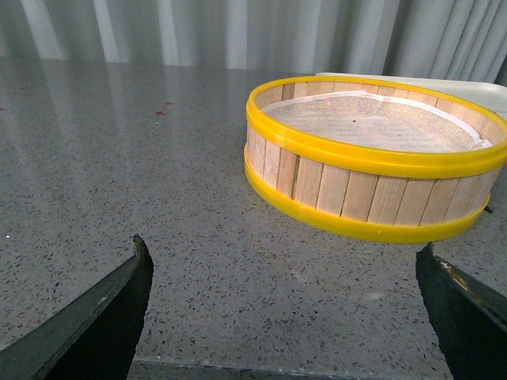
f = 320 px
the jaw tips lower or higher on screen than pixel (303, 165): Lower.
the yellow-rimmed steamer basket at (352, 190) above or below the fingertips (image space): Above.
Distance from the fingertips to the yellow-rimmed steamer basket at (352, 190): 12.2 centimeters.
